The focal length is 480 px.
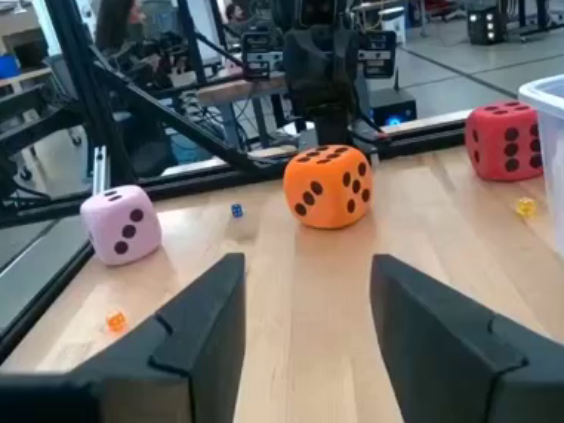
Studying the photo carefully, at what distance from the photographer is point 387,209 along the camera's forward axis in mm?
589

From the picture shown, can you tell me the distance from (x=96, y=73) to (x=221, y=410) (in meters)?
0.75

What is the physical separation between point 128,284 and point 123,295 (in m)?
0.02

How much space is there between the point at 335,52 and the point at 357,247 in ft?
0.72

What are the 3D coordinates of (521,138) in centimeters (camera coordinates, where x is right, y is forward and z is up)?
(27.9, 56.2, 8.6)

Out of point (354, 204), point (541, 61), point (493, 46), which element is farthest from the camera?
point (493, 46)

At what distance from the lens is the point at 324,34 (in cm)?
54.6

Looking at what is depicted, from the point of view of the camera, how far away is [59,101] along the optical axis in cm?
84.7

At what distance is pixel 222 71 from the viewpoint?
2385 millimetres

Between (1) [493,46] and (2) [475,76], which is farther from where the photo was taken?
(1) [493,46]

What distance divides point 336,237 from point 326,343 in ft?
0.59

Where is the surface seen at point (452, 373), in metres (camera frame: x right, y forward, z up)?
(0.025, 0.071, -0.024)

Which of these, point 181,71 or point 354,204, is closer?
point 354,204

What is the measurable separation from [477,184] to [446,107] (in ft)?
10.43

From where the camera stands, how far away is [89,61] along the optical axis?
0.72 m

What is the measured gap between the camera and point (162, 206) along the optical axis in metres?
0.77

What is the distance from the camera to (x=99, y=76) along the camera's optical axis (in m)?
0.73

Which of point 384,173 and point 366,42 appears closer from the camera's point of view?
point 366,42

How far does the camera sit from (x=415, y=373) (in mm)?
84

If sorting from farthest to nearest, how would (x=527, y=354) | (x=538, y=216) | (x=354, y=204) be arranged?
(x=354, y=204) > (x=538, y=216) > (x=527, y=354)

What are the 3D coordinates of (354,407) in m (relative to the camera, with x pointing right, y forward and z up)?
(0.048, 0.326, -0.131)

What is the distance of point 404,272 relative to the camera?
95 millimetres

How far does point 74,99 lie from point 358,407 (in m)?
0.73
